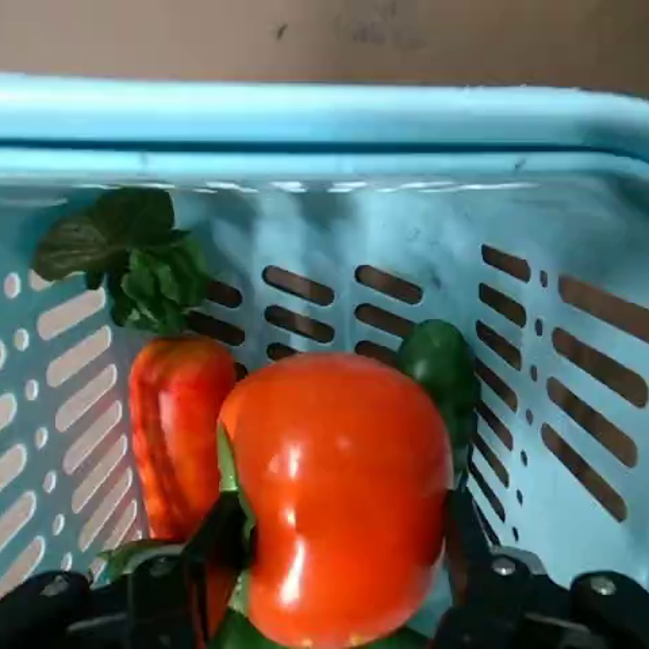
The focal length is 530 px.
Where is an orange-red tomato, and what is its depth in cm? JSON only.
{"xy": [334, 482], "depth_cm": 13.1}
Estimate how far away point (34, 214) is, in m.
0.148
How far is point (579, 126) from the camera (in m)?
0.081
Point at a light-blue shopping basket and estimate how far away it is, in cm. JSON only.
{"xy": [348, 123], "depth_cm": 7.7}
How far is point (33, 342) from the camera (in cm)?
16.3
